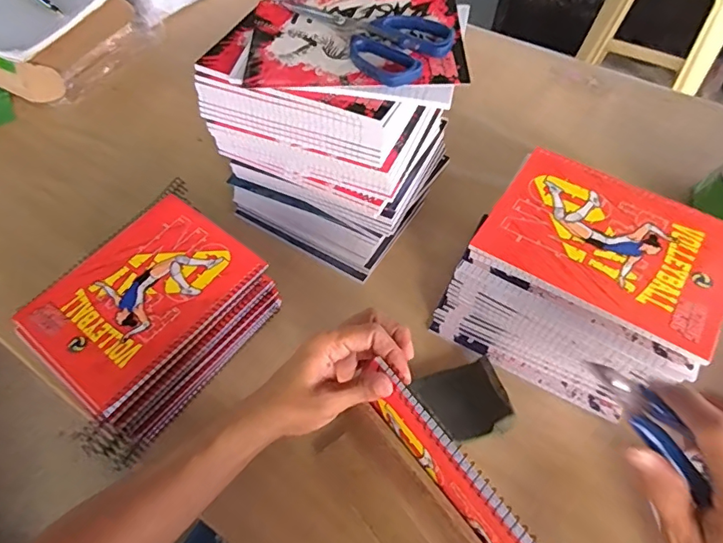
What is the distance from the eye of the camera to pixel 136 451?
1.504 ft

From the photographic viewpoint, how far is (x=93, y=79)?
32.23 inches

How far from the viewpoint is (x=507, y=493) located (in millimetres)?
462

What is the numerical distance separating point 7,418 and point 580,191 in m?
1.825

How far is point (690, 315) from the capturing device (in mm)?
417

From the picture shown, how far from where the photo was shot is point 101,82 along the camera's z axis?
2.586 feet

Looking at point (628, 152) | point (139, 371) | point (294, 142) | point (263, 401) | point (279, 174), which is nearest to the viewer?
point (263, 401)

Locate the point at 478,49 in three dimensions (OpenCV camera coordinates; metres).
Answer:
(0.176, -0.338, 0.773)

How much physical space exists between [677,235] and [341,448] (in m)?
0.357

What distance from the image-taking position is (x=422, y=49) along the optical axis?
44.3 centimetres

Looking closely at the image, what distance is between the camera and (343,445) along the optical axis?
0.472m

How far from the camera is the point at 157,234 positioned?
0.503 m

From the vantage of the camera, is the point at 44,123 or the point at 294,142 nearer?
the point at 294,142

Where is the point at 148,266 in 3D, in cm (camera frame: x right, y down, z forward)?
(-21.5, -0.5, 48.0)

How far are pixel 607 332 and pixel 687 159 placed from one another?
1.447ft

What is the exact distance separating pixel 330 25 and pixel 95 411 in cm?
40.8

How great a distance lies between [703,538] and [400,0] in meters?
0.484

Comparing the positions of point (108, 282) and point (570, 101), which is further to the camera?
point (570, 101)

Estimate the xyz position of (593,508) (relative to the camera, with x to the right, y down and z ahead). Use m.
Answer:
(0.205, 0.211, 0.459)

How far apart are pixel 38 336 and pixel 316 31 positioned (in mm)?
389

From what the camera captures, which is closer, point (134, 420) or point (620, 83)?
point (134, 420)

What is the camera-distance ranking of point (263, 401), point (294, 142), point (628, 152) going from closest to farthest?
point (263, 401)
point (294, 142)
point (628, 152)

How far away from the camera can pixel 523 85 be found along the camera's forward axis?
77.7 cm
